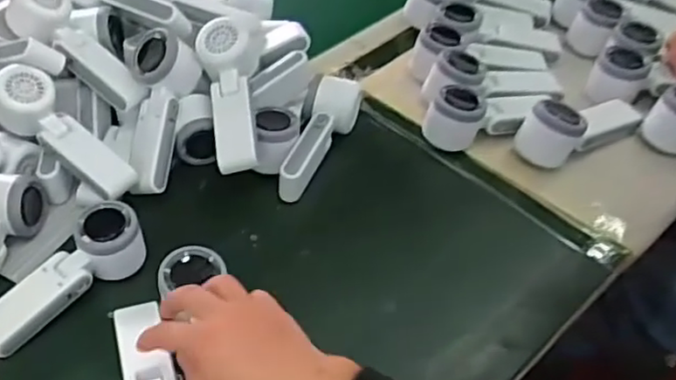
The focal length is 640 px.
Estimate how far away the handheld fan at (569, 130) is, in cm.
70.0
